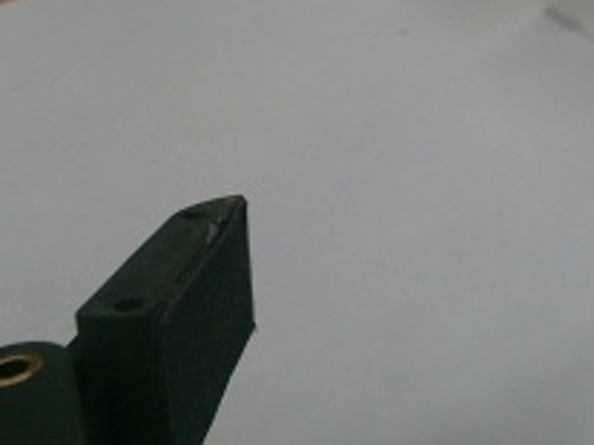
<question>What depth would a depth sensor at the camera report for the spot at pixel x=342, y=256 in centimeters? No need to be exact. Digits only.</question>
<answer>22</answer>
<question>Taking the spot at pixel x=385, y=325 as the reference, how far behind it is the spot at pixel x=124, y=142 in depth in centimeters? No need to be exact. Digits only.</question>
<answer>9</answer>
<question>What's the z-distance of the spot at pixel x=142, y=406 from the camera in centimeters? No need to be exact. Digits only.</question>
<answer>7</answer>
